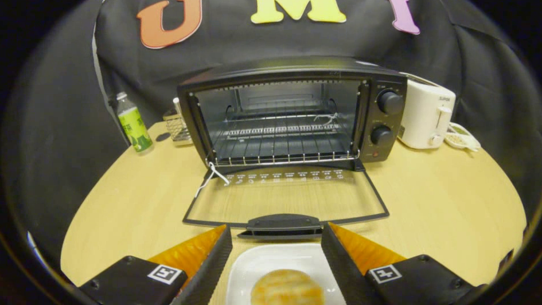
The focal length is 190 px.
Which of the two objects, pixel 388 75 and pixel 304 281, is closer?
pixel 304 281

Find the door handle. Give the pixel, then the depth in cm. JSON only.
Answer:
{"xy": [283, 223], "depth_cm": 17.9}

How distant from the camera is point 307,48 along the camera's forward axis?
512 millimetres

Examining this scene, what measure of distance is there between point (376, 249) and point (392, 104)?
0.649ft

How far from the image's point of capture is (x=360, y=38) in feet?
1.557

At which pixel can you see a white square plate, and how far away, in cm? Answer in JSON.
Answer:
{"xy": [244, 268], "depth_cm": 16.2}

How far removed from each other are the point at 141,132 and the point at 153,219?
0.283 m

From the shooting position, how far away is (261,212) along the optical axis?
0.786 ft

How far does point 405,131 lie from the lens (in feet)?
1.006

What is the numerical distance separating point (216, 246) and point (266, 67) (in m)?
0.230

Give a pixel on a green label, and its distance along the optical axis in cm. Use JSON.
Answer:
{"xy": [133, 124], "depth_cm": 37.4}

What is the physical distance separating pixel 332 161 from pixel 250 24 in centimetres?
55.5

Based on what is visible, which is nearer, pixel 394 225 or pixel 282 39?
pixel 394 225

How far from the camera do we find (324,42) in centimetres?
49.7

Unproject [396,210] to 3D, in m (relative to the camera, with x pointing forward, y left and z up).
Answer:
(0.204, -0.171, -0.089)

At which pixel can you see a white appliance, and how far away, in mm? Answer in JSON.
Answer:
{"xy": [425, 114], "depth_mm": 252}

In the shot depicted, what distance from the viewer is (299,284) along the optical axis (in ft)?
0.410

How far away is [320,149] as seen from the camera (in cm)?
29.3

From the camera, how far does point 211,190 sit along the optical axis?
291mm

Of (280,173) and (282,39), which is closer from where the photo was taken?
(280,173)

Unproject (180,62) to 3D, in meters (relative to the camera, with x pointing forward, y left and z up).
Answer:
(0.526, 0.313, 0.362)

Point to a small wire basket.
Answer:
(177, 128)

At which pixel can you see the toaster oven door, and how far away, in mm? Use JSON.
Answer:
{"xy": [285, 196], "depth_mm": 262}
